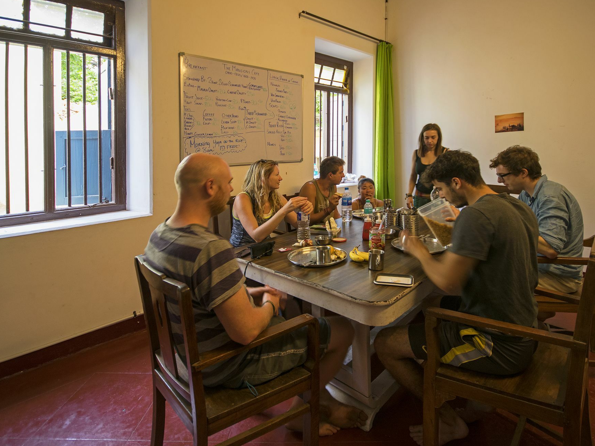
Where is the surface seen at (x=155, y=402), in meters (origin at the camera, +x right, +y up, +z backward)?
(-0.55, -0.69, -1.58)

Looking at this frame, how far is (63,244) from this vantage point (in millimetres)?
2516

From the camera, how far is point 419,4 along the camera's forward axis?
4.70 m

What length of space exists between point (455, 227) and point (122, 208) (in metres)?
2.46

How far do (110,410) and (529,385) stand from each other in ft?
6.21

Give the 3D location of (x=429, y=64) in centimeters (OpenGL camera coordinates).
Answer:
(155, 186, -468)

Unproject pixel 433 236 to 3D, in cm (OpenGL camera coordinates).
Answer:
(84, -8, -245)

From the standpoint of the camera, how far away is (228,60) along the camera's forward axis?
132 inches

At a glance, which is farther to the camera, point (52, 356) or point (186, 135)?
point (186, 135)

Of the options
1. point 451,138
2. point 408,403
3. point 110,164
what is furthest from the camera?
point 451,138

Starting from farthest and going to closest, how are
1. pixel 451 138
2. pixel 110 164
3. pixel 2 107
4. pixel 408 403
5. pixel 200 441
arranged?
pixel 451 138 > pixel 110 164 > pixel 2 107 > pixel 408 403 > pixel 200 441

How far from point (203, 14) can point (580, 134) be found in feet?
11.5

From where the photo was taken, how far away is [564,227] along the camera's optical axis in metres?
2.12

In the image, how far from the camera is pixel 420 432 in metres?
1.79

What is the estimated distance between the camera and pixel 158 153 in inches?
116

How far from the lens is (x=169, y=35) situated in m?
2.93

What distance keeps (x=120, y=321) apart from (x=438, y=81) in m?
4.08

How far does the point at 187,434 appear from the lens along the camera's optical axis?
6.11ft

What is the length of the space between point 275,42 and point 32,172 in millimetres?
2287

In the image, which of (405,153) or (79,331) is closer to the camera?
(79,331)

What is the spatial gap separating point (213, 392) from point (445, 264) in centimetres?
94

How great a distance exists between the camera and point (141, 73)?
2.89 metres

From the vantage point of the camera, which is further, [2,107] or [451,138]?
[451,138]
